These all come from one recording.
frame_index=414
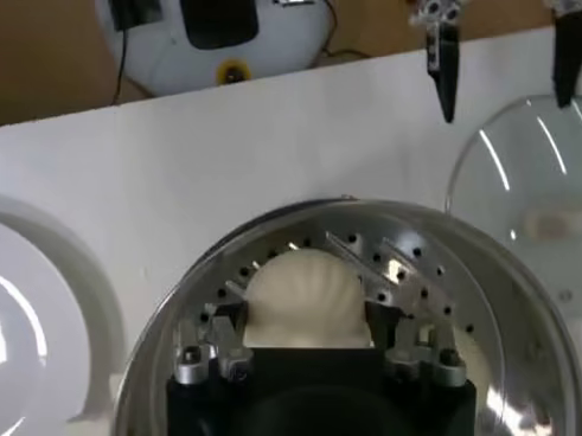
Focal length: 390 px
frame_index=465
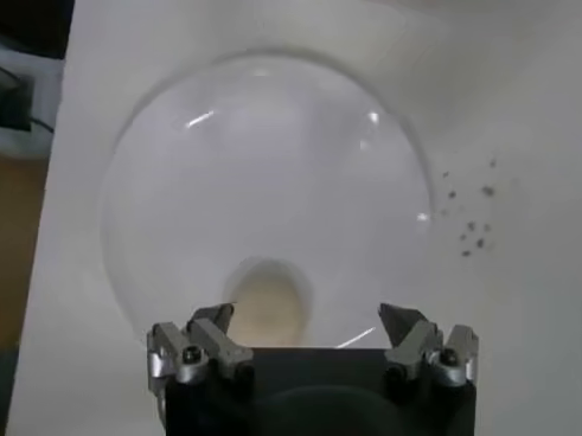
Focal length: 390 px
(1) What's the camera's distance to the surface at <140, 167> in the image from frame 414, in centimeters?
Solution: about 42.1 cm
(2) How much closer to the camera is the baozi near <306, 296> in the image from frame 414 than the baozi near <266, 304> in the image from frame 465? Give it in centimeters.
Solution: 15.3 cm
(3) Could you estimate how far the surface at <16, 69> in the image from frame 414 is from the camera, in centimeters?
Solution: about 108.4 cm
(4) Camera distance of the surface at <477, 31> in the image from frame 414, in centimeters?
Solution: about 119.2 cm
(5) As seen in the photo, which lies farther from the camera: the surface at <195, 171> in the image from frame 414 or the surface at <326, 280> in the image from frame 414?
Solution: the surface at <195, 171> in the image from frame 414
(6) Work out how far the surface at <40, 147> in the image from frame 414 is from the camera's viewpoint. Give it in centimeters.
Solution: about 40.9 cm
